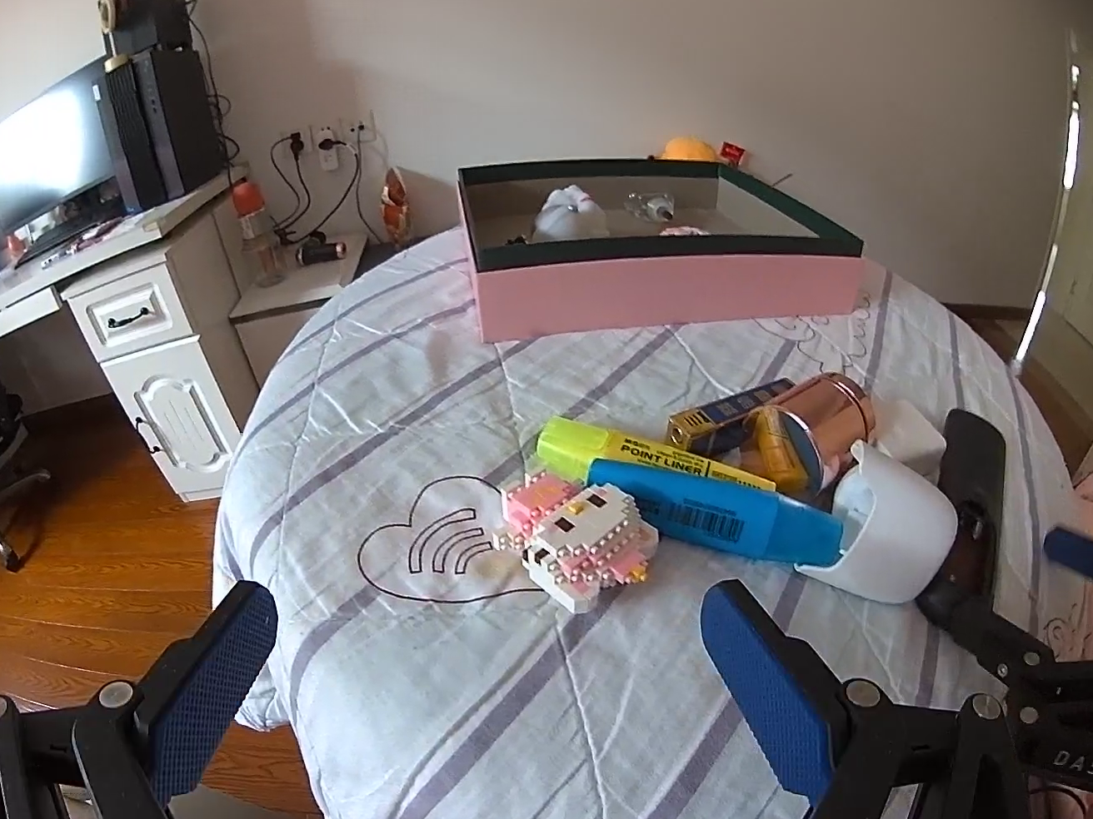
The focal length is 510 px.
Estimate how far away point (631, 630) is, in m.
0.15
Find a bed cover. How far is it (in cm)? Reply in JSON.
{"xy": [536, 784], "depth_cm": 12.3}
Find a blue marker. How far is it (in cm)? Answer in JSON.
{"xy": [730, 518], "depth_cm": 16.6}
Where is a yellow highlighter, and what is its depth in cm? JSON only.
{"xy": [568, 446], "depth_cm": 20.8}
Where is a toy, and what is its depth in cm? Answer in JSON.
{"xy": [586, 540], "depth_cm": 15.7}
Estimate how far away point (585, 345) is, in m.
0.29
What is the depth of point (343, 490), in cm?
21.5
